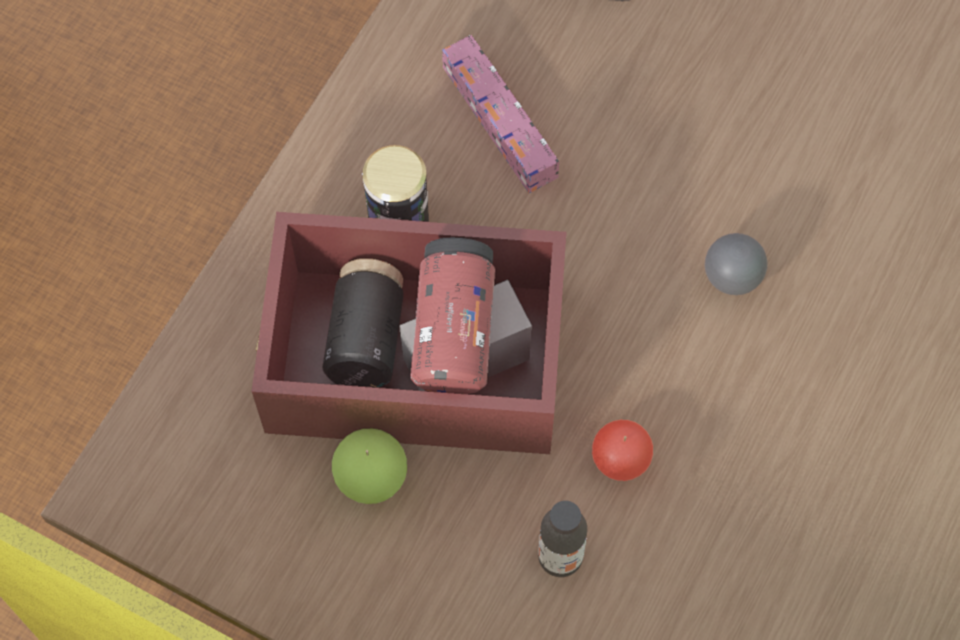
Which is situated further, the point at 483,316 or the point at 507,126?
the point at 507,126

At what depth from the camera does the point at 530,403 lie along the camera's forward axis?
6.076ft

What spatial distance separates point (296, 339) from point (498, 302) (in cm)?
23.3

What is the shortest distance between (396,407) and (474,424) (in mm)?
84

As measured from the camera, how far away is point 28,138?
3.151 metres

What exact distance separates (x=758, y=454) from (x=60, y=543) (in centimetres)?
131.7

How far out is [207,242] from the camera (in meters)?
3.072

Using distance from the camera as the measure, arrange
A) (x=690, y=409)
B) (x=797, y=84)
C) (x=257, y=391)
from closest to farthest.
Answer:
(x=257, y=391), (x=690, y=409), (x=797, y=84)

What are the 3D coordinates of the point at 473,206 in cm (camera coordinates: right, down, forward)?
(-0.7, -12.5, 207.4)

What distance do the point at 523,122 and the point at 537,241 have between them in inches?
7.95

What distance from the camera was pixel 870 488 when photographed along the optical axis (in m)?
1.941

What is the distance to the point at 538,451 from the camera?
76.84 inches

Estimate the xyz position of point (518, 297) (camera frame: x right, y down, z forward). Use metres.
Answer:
(0.042, -0.024, 2.027)

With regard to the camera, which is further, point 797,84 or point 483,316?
point 797,84

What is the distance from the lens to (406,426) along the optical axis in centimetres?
191.4

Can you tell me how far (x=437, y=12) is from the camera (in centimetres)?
217.6

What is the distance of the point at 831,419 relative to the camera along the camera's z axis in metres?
1.972

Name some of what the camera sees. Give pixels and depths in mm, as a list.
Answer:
- bottle (562, 539): 1807 mm
- ball (736, 264): 1975 mm
